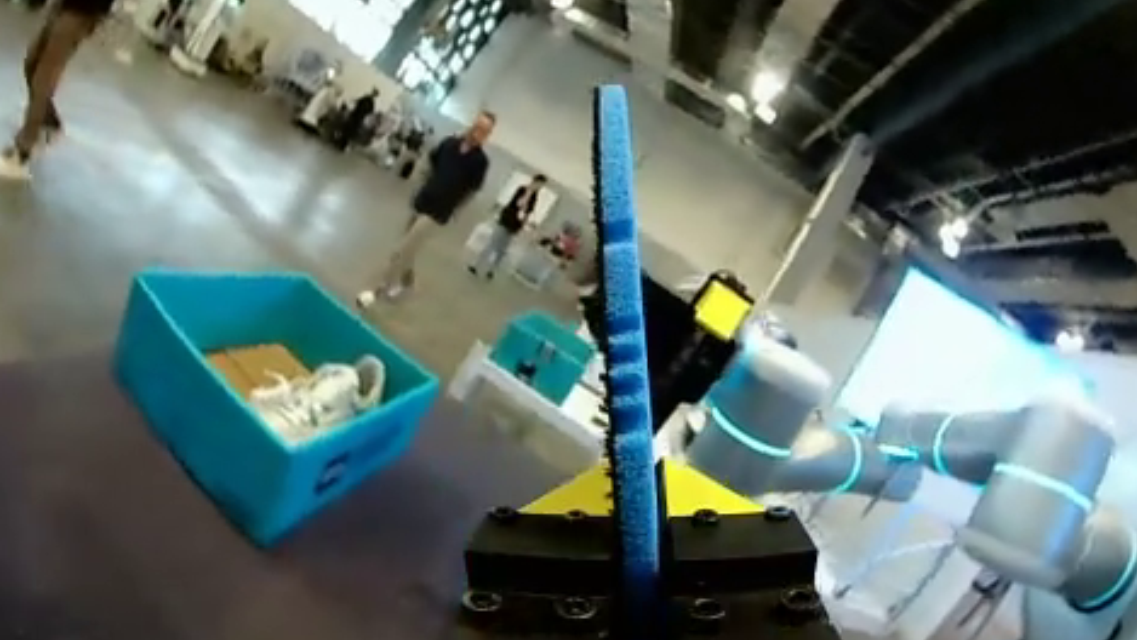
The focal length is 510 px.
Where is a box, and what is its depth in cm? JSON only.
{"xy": [546, 355], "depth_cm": 156.2}
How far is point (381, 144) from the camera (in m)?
7.793
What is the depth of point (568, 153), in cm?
809.6
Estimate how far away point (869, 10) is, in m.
5.321
